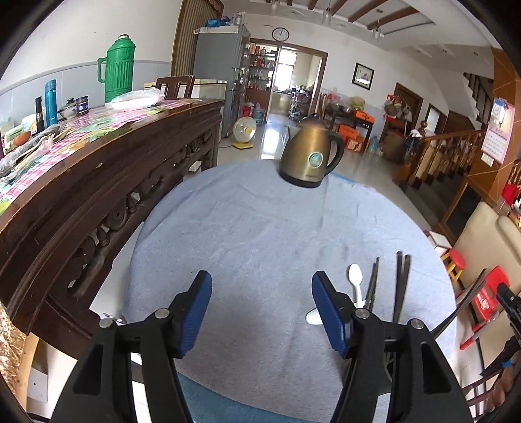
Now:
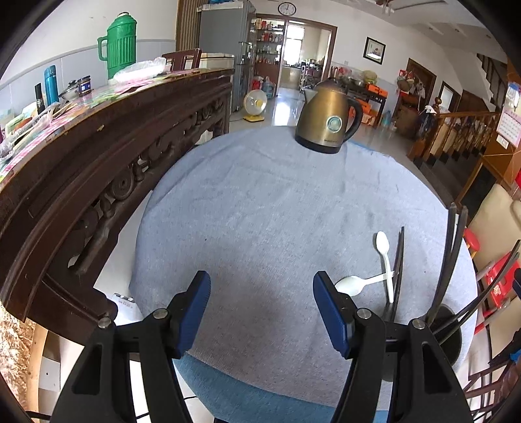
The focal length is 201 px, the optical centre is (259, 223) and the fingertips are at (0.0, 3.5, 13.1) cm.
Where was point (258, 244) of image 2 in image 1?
[238, 278]
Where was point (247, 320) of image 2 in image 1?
[227, 343]
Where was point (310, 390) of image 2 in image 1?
[283, 405]
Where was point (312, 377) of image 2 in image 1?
[285, 393]
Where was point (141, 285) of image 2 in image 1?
[134, 310]
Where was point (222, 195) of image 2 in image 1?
[207, 230]
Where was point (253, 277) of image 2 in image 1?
[233, 307]
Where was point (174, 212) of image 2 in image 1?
[163, 245]
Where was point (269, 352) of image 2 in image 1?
[246, 371]
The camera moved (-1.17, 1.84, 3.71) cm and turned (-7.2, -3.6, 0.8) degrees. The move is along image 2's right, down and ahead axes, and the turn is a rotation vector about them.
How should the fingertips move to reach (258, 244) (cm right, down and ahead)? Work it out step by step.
Same point in image 1: (238, 278)
Lens distortion: small
With the camera's turn undone = (238, 278) rotated by (7.2, 3.6, -0.8) degrees = (252, 252)
Disparity in y = 252 - 244 = 8 px, too small to triangulate
Estimated depth: about 30.0 cm
Right of the camera: about -0.1 cm
Down from the camera: about 3.3 cm
From the fingertips = (right, down, depth) - fingertips = (-0.1, 3.3, 30.0) - (0.0, 3.5, 13.1) = (-0.1, -0.2, 16.9) cm
Between the fingers? no
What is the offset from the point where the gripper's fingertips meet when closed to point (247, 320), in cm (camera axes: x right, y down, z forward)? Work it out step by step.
Same point in image 1: (227, 343)
Lens distortion: too large to triangulate
Estimated depth: about 22.0 cm
Right of the camera: about -1.4 cm
Down from the camera: about 11.7 cm
From the fingertips = (right, down, depth) - fingertips = (-1.4, 11.7, 22.0) - (0.0, 3.5, 13.1) = (-1.4, 8.2, 8.9) cm
Between the fingers? no
